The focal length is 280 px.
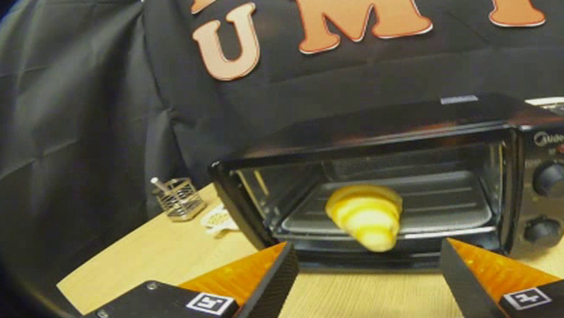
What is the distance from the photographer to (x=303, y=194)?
0.39 metres

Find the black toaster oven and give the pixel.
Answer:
[411,173]

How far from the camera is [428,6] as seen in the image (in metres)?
0.53

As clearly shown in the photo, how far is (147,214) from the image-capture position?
1.10m

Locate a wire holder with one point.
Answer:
[180, 197]

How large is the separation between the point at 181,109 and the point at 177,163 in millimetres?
258

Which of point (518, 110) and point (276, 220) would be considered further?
point (276, 220)

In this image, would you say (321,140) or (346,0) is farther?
(346,0)

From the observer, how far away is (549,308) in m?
0.04

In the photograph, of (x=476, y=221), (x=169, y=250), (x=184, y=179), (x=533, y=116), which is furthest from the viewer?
(x=184, y=179)

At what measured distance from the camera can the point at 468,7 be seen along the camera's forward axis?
473 mm

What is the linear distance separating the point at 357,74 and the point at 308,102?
0.18 meters

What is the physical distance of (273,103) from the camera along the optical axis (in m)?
0.89

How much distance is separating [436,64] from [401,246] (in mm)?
573

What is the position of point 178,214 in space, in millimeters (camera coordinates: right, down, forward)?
(-257, 150, 633)

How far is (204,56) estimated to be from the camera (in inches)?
36.91

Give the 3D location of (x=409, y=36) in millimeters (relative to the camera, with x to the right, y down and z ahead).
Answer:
(302, -362, 591)

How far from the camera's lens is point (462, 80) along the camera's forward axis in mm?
574

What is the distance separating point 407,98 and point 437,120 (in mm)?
510
